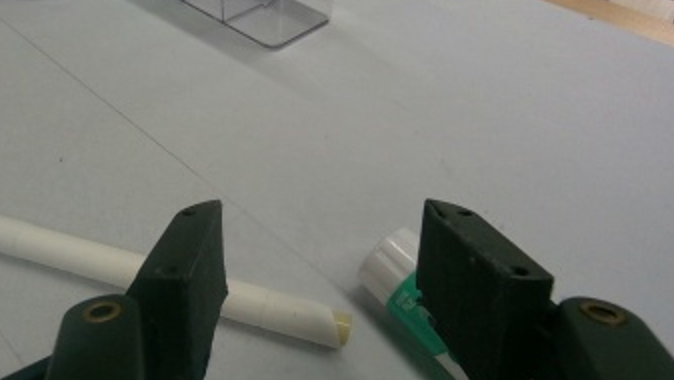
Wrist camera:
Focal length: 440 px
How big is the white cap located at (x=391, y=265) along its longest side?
2.4 cm
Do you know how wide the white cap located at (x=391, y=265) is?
1.4 cm
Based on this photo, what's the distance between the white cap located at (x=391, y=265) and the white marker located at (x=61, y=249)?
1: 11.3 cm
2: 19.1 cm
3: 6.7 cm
1
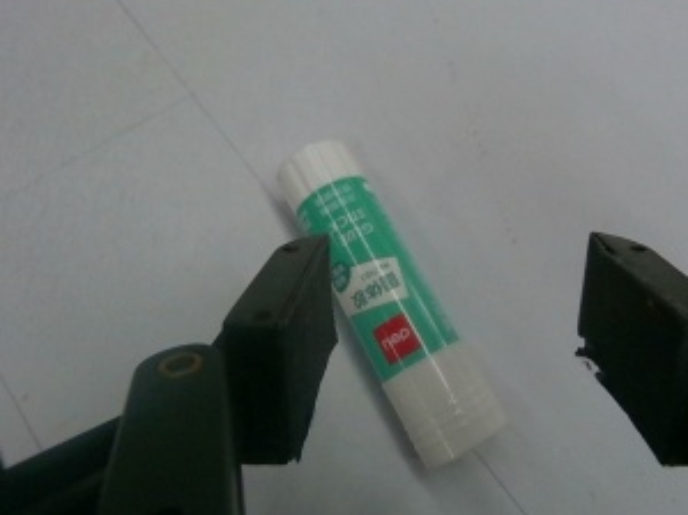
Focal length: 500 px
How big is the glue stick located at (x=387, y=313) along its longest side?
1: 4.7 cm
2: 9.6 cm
2
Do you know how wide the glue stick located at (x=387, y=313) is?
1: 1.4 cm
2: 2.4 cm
2
